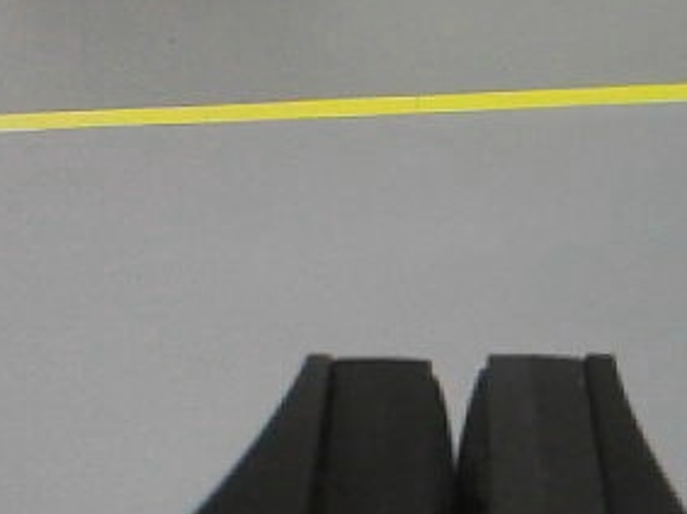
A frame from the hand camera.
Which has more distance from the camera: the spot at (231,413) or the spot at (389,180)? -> The spot at (389,180)
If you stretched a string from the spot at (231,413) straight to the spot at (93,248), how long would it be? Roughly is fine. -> 0.4 metres
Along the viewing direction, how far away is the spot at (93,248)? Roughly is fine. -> 1.7 metres
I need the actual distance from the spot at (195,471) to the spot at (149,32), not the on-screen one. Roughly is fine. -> 1.1 metres
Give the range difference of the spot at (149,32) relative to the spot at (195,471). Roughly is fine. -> 0.9 metres
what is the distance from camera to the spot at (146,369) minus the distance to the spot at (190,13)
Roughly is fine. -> -0.8 metres
